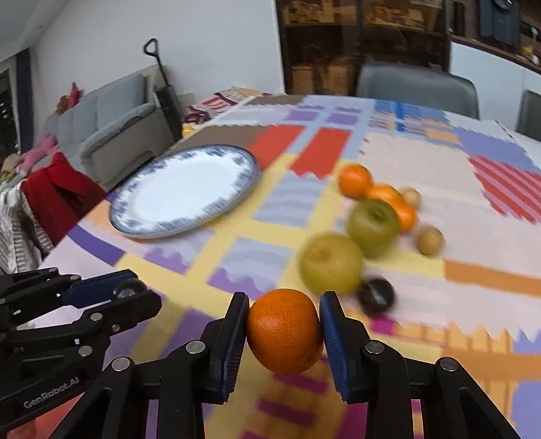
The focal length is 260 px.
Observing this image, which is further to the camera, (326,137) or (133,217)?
(326,137)

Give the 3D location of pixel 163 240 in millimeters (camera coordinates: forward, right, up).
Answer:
(269, -120, -22)

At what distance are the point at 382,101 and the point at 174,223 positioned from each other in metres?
0.599

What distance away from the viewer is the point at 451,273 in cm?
18.4

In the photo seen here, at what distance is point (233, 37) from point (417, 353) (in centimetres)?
191.1

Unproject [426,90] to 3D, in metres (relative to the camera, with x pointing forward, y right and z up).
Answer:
(0.558, 0.429, 0.368)

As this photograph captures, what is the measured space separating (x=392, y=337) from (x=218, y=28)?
1.967 metres

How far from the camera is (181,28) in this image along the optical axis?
1482 millimetres

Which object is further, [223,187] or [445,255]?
[223,187]

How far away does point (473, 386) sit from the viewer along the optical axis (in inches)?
1.80

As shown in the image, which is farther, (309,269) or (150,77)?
(150,77)

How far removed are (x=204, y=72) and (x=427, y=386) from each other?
2097 millimetres

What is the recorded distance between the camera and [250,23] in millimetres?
1333

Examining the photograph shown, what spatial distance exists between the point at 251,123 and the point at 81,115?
2914 mm

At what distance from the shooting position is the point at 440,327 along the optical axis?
150mm

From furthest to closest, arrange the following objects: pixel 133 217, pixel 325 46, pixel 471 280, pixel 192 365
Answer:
pixel 325 46 > pixel 133 217 > pixel 471 280 > pixel 192 365

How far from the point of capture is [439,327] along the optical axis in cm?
15.0

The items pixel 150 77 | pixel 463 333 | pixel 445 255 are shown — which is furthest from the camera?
pixel 150 77

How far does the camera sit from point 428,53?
0.897 m

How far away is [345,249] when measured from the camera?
167mm

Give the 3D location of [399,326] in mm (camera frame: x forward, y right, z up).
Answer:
(160, 94, -78)

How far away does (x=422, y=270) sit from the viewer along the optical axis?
0.632ft

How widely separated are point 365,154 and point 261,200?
181 millimetres
